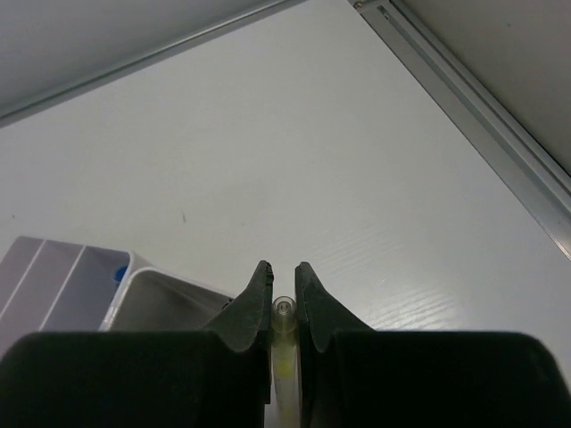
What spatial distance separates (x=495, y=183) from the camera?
1.001 ft

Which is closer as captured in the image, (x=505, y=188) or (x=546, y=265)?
(x=546, y=265)

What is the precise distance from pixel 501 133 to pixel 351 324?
1.106ft

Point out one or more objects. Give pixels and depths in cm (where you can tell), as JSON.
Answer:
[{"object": "organiser", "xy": [153, 299], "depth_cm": 17.4}, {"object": "yellow highlighter", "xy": [283, 314]}]

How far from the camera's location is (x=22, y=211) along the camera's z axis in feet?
1.155

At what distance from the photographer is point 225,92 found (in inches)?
15.18

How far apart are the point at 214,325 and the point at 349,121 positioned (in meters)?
0.302

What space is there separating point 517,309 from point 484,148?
153 mm

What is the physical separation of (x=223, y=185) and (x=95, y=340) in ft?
1.010

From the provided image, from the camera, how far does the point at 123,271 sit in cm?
18.0

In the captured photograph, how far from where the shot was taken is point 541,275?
26.9 cm

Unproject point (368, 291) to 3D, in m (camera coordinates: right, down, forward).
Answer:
(0.062, 0.060, 0.280)

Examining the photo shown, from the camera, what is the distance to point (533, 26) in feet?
1.031

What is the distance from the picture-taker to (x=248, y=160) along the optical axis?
0.344 meters

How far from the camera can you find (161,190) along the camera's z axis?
13.47 inches

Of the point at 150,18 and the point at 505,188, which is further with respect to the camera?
the point at 150,18

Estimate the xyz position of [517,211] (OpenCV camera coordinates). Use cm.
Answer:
(19.1, -0.4, 29.2)

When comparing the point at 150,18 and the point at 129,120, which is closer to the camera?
the point at 129,120
